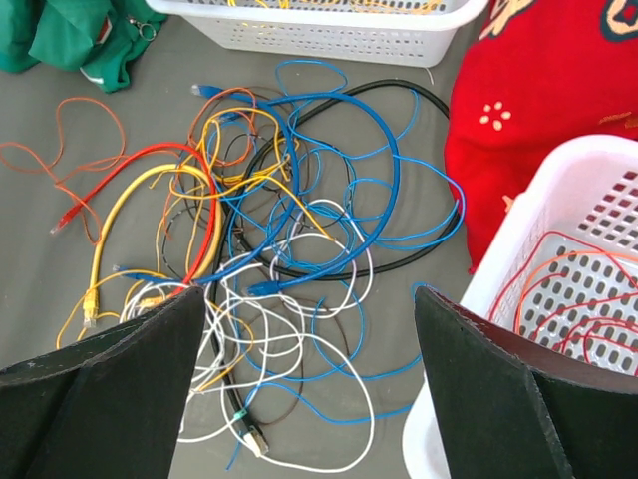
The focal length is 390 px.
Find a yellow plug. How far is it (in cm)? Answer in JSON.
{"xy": [90, 306], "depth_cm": 43.5}
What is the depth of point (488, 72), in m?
0.325
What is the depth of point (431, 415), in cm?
24.4
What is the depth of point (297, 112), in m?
0.440
